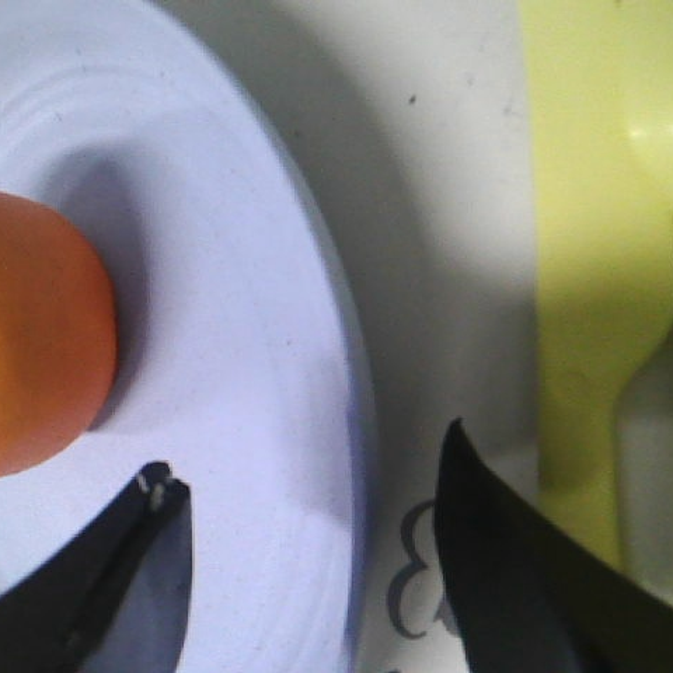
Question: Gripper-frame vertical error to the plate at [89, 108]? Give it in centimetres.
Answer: up: 5.8 centimetres

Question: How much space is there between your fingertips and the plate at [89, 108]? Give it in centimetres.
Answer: 13.1 centimetres

